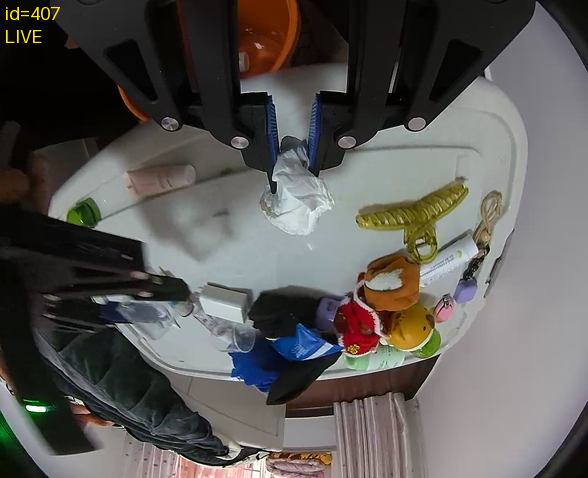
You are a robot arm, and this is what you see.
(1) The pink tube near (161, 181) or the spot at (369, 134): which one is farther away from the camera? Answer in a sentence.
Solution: Of the pink tube near (161, 181) and the spot at (369, 134), the more remote from the camera is the pink tube near (161, 181).
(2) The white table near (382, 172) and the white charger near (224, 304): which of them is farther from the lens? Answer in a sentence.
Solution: Comparing the white table near (382, 172) with the white charger near (224, 304), the object at greater depth is the white charger.
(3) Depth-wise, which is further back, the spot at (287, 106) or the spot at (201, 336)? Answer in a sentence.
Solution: As for the spot at (287, 106) and the spot at (201, 336), the farther away is the spot at (201, 336).
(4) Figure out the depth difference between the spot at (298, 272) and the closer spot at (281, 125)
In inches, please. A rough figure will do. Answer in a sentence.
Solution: From the viewpoint, the spot at (298, 272) is farther than the spot at (281, 125) by approximately 3 in.
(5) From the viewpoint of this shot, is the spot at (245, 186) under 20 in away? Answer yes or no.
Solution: Yes
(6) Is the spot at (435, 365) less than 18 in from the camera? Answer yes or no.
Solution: No
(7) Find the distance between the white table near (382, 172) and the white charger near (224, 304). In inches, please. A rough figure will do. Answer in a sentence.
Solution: distance from the white table near (382, 172) to the white charger near (224, 304) is roughly 8 in
